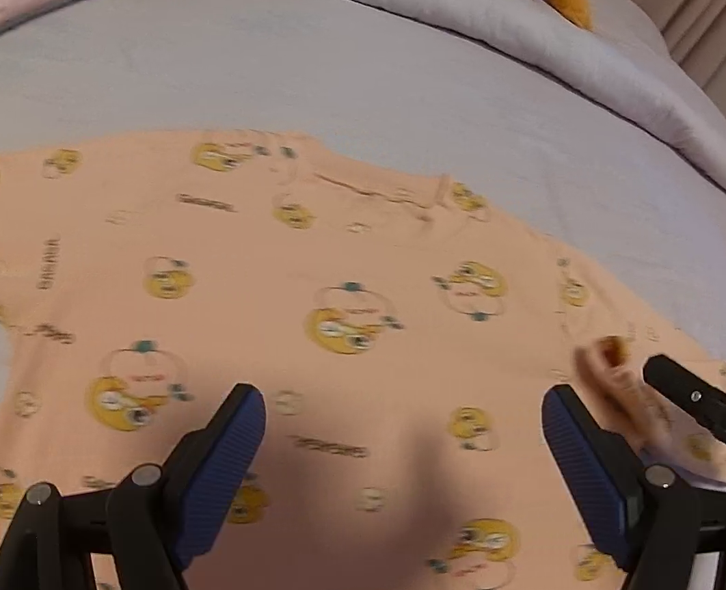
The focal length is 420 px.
**Depth of the cuff at <609, 362> from the viewer (centimetres)?**
22.7

**Depth of the rolled lilac duvet at <612, 64> from the viewer (centimetres)?**
42.3

**Depth of the small peach long-sleeve shirt at <285, 325> from the viewer (centimetres)?**
19.8

